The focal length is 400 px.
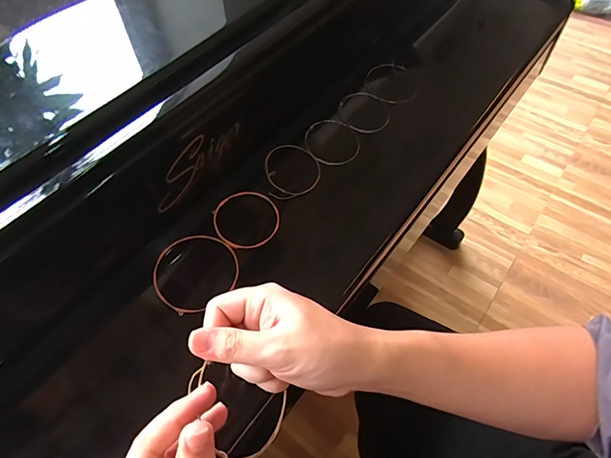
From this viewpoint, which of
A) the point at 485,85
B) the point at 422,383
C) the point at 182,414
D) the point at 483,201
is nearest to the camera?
the point at 182,414

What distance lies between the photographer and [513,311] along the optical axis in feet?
3.903

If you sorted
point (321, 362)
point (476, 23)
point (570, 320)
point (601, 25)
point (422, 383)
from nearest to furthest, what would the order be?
point (321, 362)
point (422, 383)
point (476, 23)
point (570, 320)
point (601, 25)

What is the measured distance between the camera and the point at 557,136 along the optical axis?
1.610 metres

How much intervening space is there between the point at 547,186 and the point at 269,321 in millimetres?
1524

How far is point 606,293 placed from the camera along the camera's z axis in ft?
3.995

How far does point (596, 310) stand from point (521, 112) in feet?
2.842

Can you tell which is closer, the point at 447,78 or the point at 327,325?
the point at 327,325

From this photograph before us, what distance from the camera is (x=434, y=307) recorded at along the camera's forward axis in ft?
3.962

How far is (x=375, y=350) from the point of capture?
0.267 meters

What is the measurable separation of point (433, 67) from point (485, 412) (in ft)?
2.942

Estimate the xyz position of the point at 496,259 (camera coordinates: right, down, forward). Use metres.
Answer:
(0.614, 0.098, 1.293)

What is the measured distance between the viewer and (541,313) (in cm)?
119.0

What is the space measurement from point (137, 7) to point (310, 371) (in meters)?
0.748

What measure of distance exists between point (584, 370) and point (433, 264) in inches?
39.69

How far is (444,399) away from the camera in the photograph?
0.299 metres

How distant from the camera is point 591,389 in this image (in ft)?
0.972

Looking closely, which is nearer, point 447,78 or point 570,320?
point 447,78

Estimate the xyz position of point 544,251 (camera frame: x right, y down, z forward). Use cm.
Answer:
(77.4, 7.4, 130.5)

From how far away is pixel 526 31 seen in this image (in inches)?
31.23

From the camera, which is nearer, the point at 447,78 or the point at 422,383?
the point at 422,383

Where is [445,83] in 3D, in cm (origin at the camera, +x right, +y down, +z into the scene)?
(35.8, -37.2, 103.0)

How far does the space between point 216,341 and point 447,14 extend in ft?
2.861
